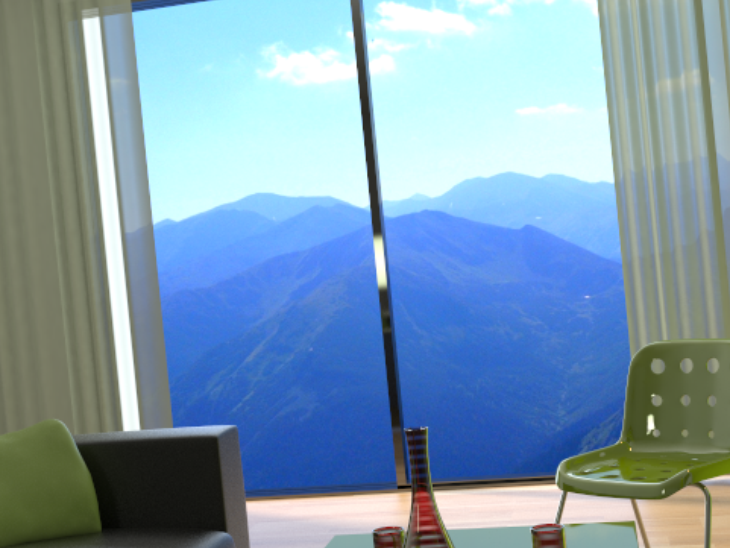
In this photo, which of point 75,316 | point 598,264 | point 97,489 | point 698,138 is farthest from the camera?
point 598,264

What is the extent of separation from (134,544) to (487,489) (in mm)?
2715

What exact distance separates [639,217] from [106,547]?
311 centimetres

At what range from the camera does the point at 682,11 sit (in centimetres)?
589

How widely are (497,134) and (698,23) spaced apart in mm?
6472

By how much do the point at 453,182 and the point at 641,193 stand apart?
648 centimetres

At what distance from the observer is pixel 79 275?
6.39m

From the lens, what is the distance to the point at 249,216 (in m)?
12.4

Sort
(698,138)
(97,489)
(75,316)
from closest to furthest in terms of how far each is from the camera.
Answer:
(97,489) < (698,138) < (75,316)

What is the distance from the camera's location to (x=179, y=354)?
1221 cm

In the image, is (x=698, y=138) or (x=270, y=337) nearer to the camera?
(x=698, y=138)

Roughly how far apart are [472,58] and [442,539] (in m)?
9.94

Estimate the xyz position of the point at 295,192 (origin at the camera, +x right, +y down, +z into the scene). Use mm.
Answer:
(-649, -758, 12444)

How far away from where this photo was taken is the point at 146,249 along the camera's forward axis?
249 inches

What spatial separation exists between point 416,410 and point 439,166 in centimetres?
226

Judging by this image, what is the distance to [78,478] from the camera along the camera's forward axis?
3919 millimetres

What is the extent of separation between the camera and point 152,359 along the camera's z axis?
633 centimetres

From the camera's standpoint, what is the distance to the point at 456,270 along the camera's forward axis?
12417mm

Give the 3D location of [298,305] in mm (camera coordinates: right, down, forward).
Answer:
(-622, 295, 12458)

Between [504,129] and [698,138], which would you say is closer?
[698,138]

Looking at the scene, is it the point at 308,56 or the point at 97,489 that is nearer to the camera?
the point at 97,489

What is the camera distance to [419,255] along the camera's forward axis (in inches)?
490

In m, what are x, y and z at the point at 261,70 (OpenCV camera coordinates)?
(-0.96, -1.88, 12.42)
